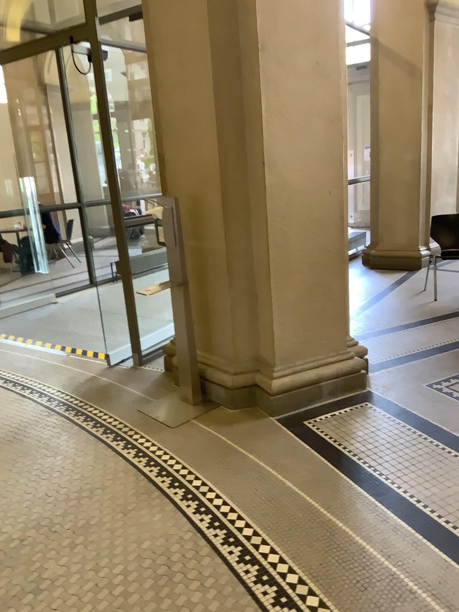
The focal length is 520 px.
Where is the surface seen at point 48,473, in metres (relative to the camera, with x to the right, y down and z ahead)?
(-0.95, 0.88, 2.72)

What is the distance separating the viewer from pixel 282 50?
2.76 meters

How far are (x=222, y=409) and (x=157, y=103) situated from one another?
199cm

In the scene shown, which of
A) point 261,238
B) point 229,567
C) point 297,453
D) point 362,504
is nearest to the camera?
point 229,567

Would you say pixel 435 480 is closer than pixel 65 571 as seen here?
No

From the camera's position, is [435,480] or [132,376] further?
[132,376]

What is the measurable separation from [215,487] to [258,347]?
99 cm

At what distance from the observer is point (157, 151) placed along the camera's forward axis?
339 centimetres

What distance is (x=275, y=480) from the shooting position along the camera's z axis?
8.25ft

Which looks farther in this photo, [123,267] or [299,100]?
[123,267]

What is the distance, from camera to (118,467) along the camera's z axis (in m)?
2.72

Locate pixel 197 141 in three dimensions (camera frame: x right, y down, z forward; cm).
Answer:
(-19, -97, 306)

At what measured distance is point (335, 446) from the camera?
2.76 meters

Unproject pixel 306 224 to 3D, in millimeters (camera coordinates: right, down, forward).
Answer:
(461, -489, 3072)

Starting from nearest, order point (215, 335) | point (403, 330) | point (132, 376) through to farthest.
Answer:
point (215, 335) < point (132, 376) < point (403, 330)

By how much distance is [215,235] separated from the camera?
125 inches

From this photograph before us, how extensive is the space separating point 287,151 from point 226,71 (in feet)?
1.85

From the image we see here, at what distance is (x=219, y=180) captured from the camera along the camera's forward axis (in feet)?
9.98

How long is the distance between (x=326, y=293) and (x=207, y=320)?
79 cm

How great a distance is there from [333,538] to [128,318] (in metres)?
2.45

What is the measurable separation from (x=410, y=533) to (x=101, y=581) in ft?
4.05

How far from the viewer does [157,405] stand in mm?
3427

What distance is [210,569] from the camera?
6.51ft
